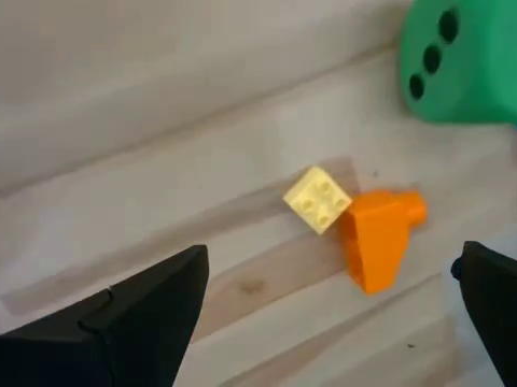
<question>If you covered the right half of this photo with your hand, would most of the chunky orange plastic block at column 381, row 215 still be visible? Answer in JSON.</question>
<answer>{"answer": "no"}</answer>
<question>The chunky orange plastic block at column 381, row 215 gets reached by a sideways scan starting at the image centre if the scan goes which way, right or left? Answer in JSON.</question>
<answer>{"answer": "right"}</answer>
